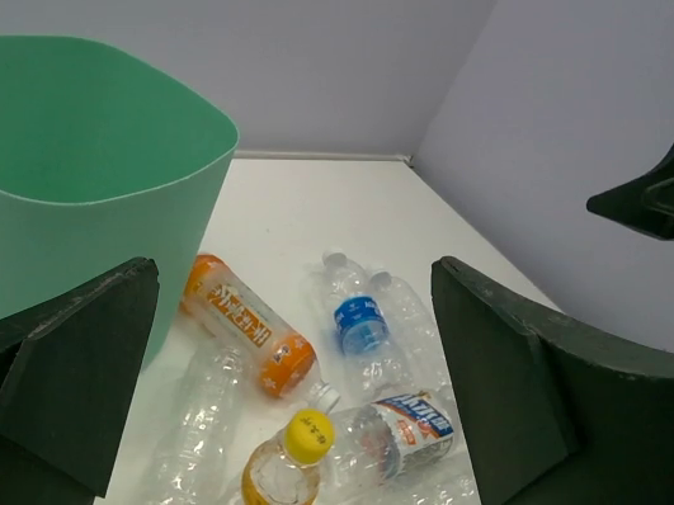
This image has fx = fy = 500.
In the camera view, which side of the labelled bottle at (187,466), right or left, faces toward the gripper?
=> right
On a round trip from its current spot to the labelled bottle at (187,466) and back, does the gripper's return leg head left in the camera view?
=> no
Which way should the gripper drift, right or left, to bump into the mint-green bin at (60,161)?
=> left
